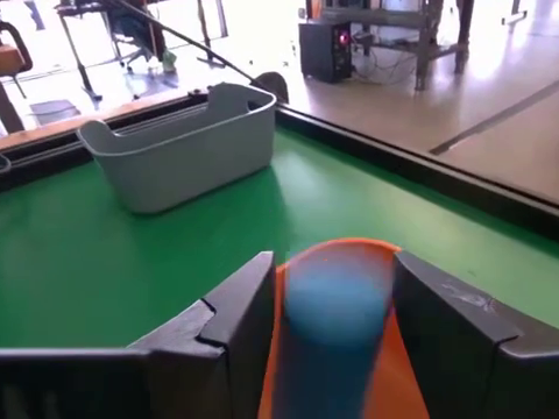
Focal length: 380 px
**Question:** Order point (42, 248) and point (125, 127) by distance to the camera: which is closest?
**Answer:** point (42, 248)

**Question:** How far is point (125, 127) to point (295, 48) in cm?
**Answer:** 375.9 centimetres

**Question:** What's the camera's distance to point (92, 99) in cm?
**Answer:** 324.0 centimetres

